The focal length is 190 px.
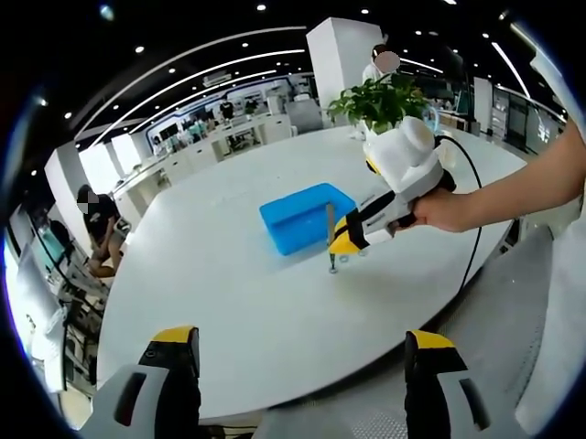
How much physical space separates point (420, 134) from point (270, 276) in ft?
1.010

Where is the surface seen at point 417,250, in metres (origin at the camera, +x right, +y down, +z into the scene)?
(0.208, 0.026, 0.312)

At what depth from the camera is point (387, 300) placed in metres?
0.257

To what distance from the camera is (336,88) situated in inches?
91.34

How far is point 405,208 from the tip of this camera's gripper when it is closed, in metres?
0.160

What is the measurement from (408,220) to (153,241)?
2.336 ft

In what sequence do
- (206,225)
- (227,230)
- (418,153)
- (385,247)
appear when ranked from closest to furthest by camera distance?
(418,153) < (385,247) < (227,230) < (206,225)

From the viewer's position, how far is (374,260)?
12.47 inches

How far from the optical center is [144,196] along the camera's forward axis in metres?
2.383

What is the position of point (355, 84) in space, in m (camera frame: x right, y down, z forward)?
(0.782, -2.280, 2.171)

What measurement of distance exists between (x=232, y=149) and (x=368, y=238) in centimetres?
460.0

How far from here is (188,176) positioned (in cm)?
224.8

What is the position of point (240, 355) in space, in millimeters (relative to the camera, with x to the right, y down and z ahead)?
(-92, 173, 231)

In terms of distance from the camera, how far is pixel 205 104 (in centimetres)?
395.0

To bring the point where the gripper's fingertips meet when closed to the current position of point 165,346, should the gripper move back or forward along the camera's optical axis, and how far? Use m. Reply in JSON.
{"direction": "back", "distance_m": 0.051}

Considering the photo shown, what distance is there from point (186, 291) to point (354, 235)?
0.345 m

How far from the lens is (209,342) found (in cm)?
25.1

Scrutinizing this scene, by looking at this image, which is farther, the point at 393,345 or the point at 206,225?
the point at 206,225

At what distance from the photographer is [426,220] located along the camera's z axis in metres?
0.214

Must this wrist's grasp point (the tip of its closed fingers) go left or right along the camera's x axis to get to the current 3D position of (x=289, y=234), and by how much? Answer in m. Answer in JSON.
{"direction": "left", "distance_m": 0.028}

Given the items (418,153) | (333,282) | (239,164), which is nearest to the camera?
(418,153)

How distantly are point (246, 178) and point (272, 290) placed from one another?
52.9cm

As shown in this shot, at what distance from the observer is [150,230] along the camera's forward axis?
1.916 feet

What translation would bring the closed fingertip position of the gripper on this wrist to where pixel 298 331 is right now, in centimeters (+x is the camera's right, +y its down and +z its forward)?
(-1.0, 7.6, 13.4)

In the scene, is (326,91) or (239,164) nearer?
(239,164)

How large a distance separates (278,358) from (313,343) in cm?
5.3

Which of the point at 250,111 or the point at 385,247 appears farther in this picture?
the point at 250,111
